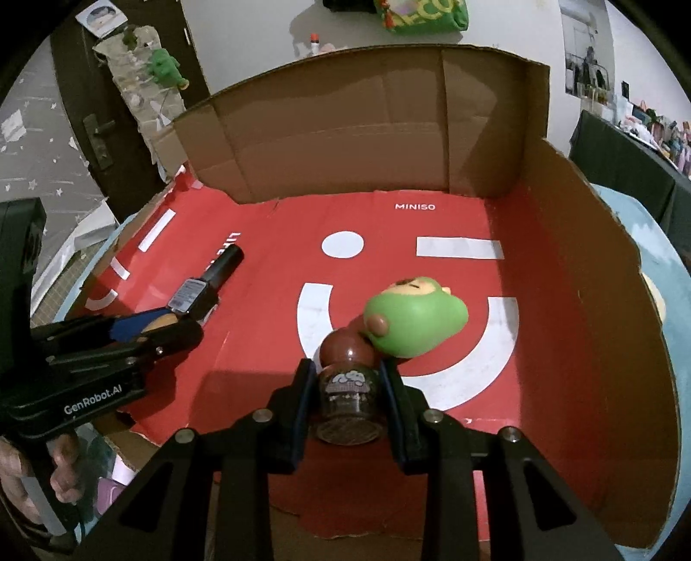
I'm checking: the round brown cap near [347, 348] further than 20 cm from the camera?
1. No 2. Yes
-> 1.
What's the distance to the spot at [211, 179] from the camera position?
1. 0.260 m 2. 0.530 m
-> 1.
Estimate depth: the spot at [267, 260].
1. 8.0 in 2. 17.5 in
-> 1.
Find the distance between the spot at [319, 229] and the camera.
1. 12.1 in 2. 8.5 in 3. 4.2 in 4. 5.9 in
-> 2.
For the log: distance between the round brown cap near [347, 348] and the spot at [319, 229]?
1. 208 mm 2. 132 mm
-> 2.
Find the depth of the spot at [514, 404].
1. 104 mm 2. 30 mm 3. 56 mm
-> 1.
